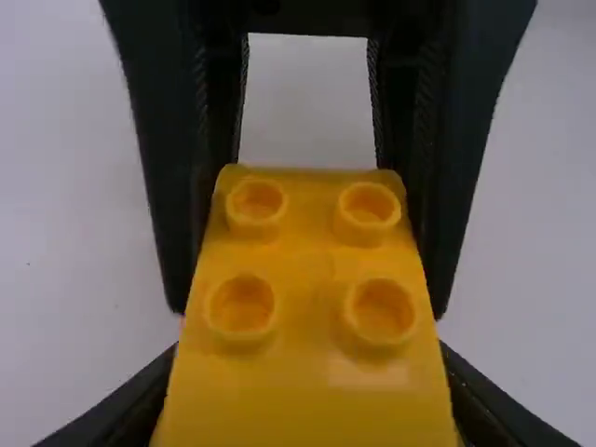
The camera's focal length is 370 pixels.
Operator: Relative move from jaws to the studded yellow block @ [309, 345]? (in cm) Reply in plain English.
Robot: The three-part move needed to put the fingertips on the studded yellow block is 0.0 centimeters right, 3.4 centimeters up and 3.0 centimeters back.
